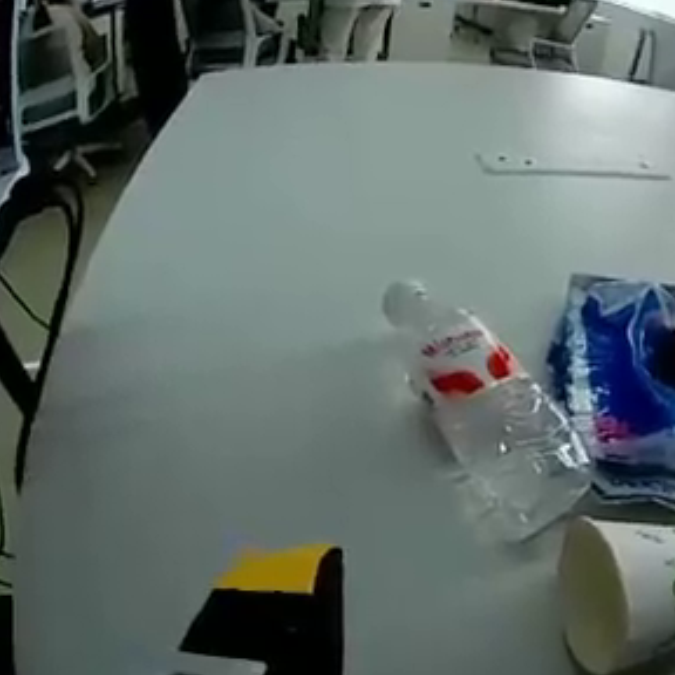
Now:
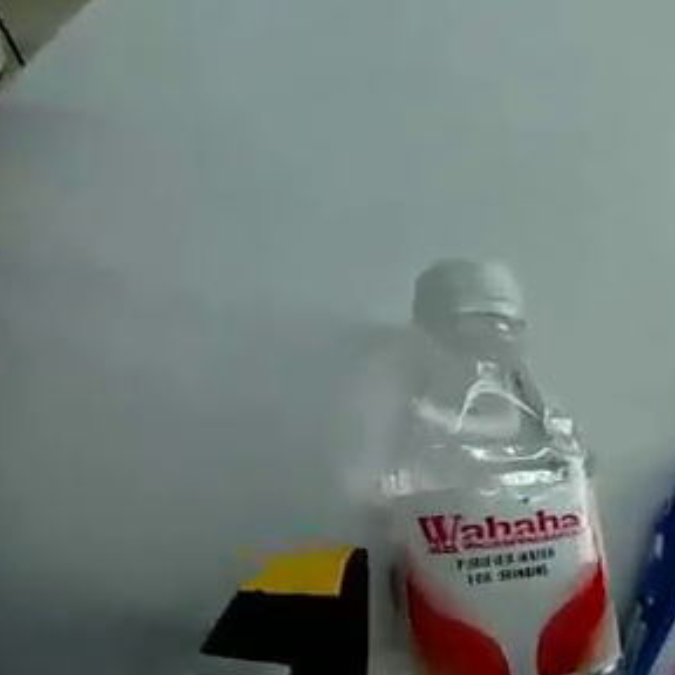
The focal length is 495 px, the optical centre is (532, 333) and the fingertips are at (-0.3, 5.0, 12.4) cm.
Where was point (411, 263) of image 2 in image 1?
[366, 308]
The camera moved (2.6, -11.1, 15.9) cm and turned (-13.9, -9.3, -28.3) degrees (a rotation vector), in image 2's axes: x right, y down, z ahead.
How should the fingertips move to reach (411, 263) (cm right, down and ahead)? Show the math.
In image 1: (366, 308)
Lens distortion: small
Corrected for the turn = (366, 308) rotated by (13.9, 9.3, 28.3) degrees = (503, 132)
Shift in y = 132 − 263 = -131 px
Pixels from centre = 132 − 333 = -201 px
Depth = (focal length × move down − pixels from centre × move ahead) ÷ shift = (495 × (-11.1) − (-201) × 15.9) ÷ (-131) = (-5494.5 − (-3195.9)) ÷ (-131) = -2298.6 ÷ (-131) = 17.5 cm
Right of the camera = (x − centre x) × depth ÷ focal length = (411 − 532) × 17.5 ÷ 495 = -4.3 cm
Down from the camera = (y − centre y) × depth ÷ focal length = (263 − 333) × 17.5 ÷ 495 = -2.5 cm
From the fingertips = (right, down, depth) − fingertips = (-4.3, -2.5, 17.5) − (-0.3, 5.0, 12.4) = (-4.0, -7.5, 5.1) cm
Would closing now pinch that exact spot? no
